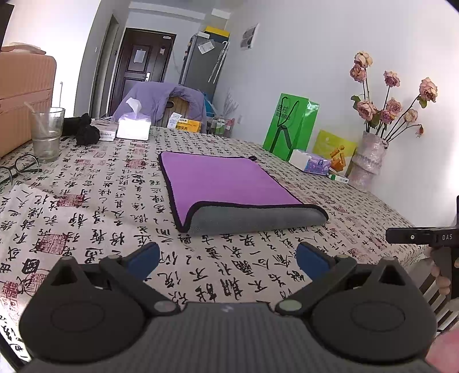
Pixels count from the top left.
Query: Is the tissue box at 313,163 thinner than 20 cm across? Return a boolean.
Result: true
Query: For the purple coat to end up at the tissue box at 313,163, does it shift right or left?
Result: right
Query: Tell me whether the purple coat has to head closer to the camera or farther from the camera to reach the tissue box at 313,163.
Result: closer
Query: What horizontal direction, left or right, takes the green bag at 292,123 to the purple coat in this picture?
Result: left
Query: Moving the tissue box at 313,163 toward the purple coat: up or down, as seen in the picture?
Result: up
